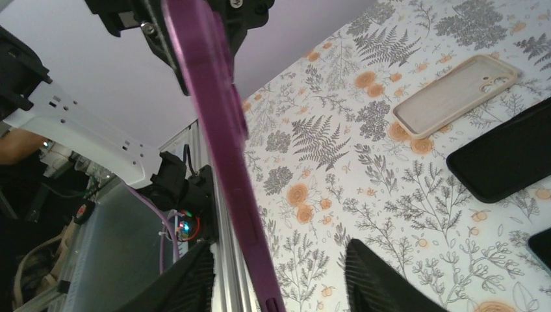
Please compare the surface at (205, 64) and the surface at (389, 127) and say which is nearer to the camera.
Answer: The surface at (205, 64).
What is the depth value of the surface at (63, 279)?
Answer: 76.0 centimeters.
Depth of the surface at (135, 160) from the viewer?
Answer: 44.2 centimeters.
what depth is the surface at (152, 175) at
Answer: 46.1 centimeters.
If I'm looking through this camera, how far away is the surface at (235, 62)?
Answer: 70.6 centimeters.
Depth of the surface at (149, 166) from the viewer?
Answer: 46.0 centimeters.
